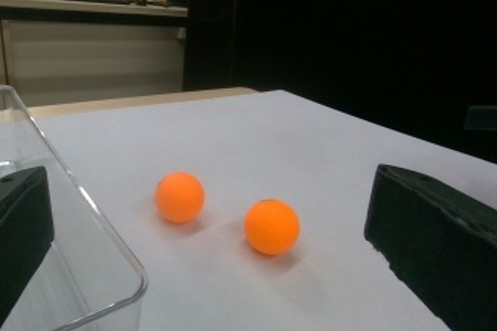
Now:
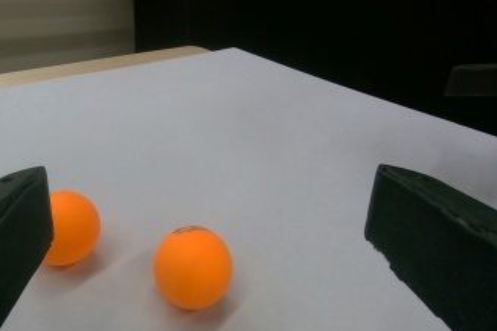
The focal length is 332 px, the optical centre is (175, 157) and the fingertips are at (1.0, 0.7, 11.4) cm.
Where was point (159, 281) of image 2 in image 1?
[248, 234]
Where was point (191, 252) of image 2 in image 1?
[271, 214]
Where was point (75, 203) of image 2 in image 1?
[188, 180]
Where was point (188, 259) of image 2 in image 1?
[269, 218]
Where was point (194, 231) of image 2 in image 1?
[273, 201]
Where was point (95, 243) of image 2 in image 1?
[200, 210]
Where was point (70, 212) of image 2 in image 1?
[186, 186]
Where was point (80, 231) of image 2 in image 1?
[193, 198]
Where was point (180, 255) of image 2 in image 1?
[264, 215]
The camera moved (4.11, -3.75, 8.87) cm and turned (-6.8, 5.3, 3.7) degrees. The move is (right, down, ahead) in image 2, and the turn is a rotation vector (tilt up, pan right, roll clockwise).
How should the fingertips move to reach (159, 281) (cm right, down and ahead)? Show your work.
Match in image 1: (248, 234)
Lens distortion: small
With the camera's turn undone = (248, 234) rotated by (6.8, -5.3, -3.7) degrees = (219, 189)
Disparity in y = 189 - 281 = -92 px
Pixels from centre = 189 - 157 = 32 px
Depth = (focal length · move down - pixels from centre · move ahead) / disparity = (332 · (-3.75) - 32 · 8.87) / (-92) = (-1245 - 283.84) / (-92) = -1528.84 / (-92) = 16.6 cm
Right of the camera = (x - centre x) · depth / focal length = (159 - 175) · 16.6 / 332 = -0.8 cm
Down from the camera = (y - centre y) · depth / focal length = (281 - 157) · 16.6 / 332 = 6.2 cm
From the fingertips = (right, down, depth) - fingertips = (-0.8, 6.2, 16.6) - (1.0, 0.7, 11.4) = (-1.8, 5.5, 5.2) cm
Would the fingertips close on that exact spot? no
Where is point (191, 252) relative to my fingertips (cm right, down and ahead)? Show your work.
Match in image 1: (271, 214)
Lens distortion: small
With the camera's turn undone = (271, 214) rotated by (6.8, -5.3, -3.7) degrees = (240, 168)
Disparity in y = 168 - 252 = -84 px
Pixels from centre = 168 - 157 = 11 px
Depth = (focal length · move down - pixels from centre · move ahead) / disparity = (332 · (-3.75) - 11 · 8.87) / (-84) = (-1245 - 97.57) / (-84) = -1342.57 / (-84) = 16.0 cm
Right of the camera = (x - centre x) · depth / focal length = (191 - 175) · 16.0 / 332 = 0.8 cm
Down from the camera = (y - centre y) · depth / focal length = (252 - 157) · 16.0 / 332 = 4.6 cm
From the fingertips = (right, down, depth) - fingertips = (0.8, 4.6, 16.0) - (1.0, 0.7, 11.4) = (-0.2, 3.9, 4.6) cm
Would the fingertips close on that exact spot? no
